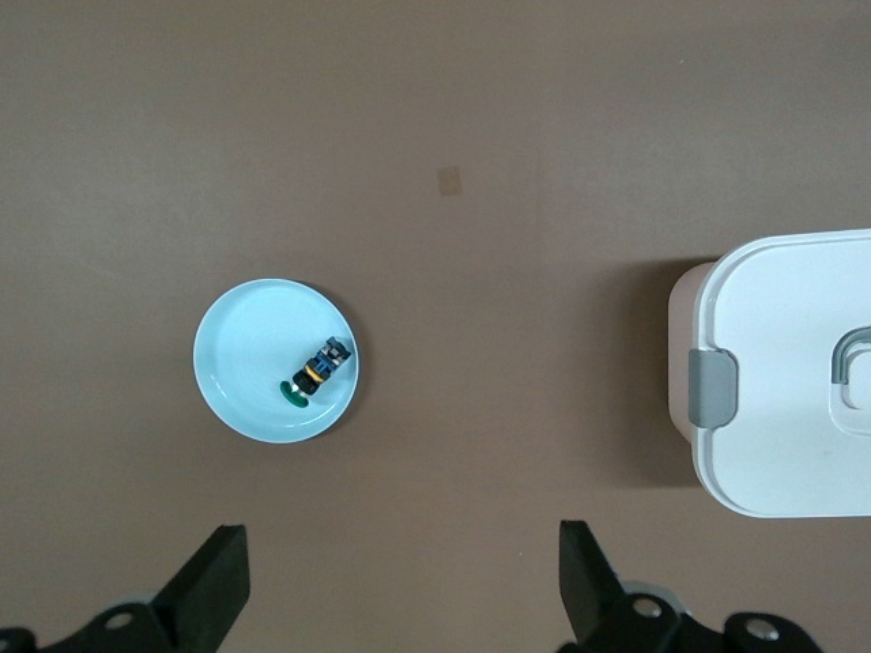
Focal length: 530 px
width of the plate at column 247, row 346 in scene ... 18.6 centimeters
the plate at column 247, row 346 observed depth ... 59.3 centimeters
